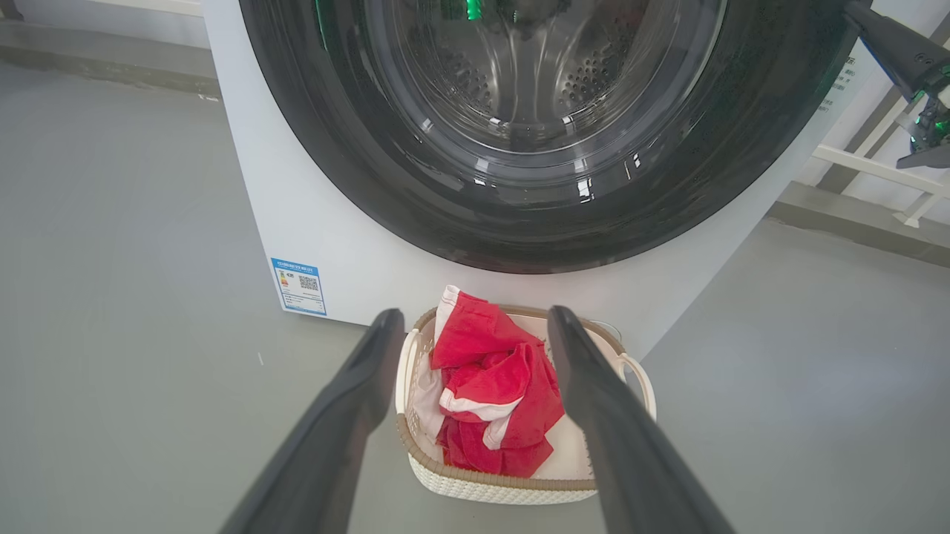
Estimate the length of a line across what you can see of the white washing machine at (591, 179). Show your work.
Real size ≈ 58.7 cm
Edges: (244, 179), (790, 179)
Size in pixels = 790 - 244 = 546 px
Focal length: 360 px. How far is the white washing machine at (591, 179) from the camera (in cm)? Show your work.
Distance = focal length × real size / size in pixels = 360 × 58.7 / 546 = 38.7 cm
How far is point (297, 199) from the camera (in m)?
0.426
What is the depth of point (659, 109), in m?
0.331
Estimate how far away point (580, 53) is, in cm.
33.3
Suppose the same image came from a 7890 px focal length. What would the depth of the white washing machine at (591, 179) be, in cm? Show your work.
Distance = focal length × real size / size in pixels = 7890 × 58.7 / 546 = 848.2 cm
